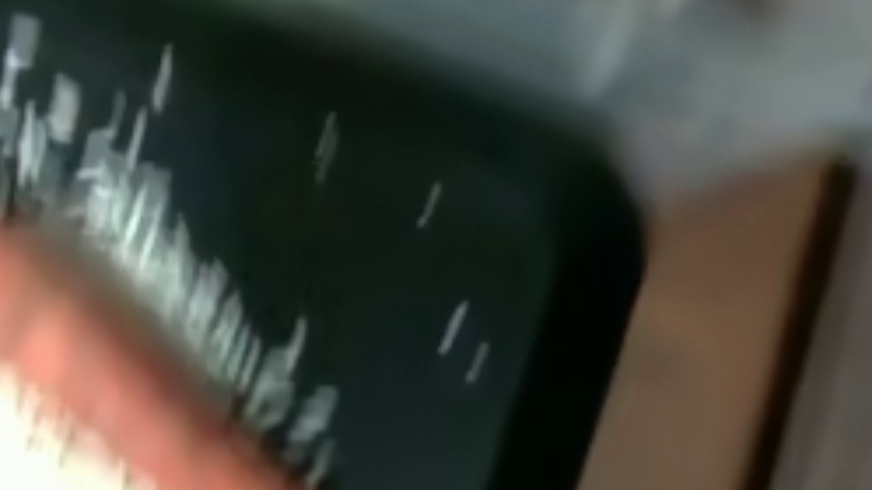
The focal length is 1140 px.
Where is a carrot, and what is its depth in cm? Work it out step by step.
Pixel: (22, 302)
Endpoints: (137, 475), (205, 395)
Apparent size = √((205 − 137)² + (475 − 395)²) = 105 px
Real size ≈ 2.1 cm
Distance = focal length × real size / apparent size = 1140 × 2.1 / 105 = 22.8 cm
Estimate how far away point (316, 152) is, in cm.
26.4
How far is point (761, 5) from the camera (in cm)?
28.9
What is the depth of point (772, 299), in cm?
28.5
